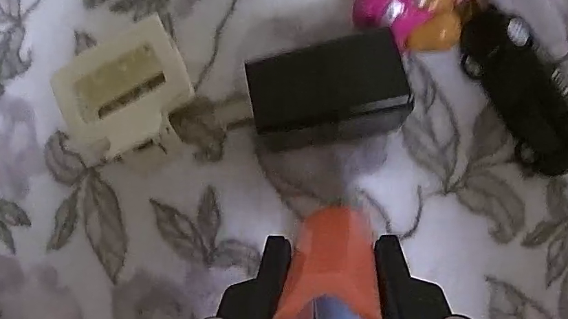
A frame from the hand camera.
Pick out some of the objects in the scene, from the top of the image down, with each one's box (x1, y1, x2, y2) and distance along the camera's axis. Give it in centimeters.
1. cream plastic part: [51, 14, 194, 170]; 15.4 cm
2. black box: [245, 28, 413, 151]; 13.1 cm

